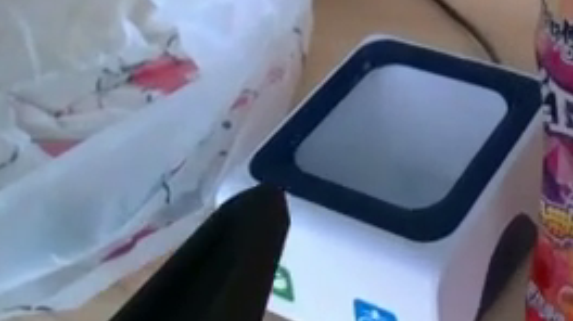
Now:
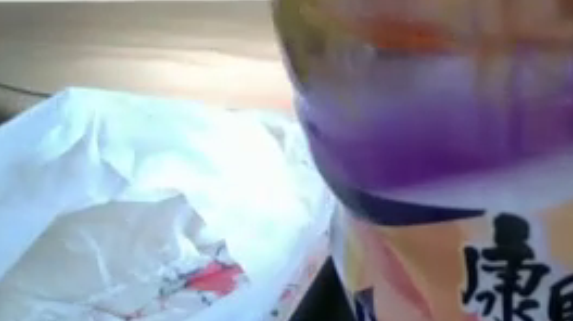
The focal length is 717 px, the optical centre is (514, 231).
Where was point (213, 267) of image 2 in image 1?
[163, 61]
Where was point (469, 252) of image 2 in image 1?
moved
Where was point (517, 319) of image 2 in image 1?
moved
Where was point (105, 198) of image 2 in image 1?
out of view
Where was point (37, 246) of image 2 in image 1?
out of view
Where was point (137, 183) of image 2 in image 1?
out of view
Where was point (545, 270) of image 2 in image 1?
moved
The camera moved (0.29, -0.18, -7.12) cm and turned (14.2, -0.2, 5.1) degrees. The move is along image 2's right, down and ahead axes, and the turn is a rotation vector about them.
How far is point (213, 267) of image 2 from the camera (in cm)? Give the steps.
In image 1: (163, 61)
Lens distortion: small
Corrected for the turn = (163, 61) rotated by (-14.2, 0.2, -5.1) degrees = (168, 272)
Disparity in x = 168 - 213 = -45 px
Pixels from centre = 168 - 514 = -346 px
Depth = (focal length * move right - pixels from centre * move ahead) / disparity = (717 * 0.29 - (-346) * (-7.12)) / (-45) = (207.93 - 2463.52) / (-45) = -2255.59 / (-45) = 50.1 cm
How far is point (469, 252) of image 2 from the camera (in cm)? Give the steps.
In image 1: it moved, so can't triangulate
Estimated depth ~ 6.5 cm
